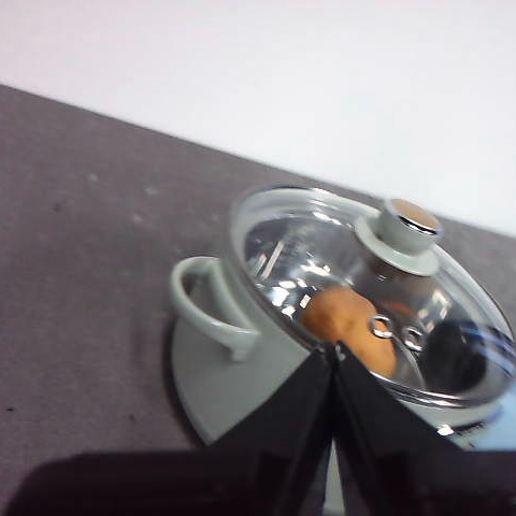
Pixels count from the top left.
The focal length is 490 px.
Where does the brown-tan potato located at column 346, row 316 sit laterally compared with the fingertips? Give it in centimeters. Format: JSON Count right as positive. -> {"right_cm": 1.2}
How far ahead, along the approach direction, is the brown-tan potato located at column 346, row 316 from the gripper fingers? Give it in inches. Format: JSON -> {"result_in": 8.6}
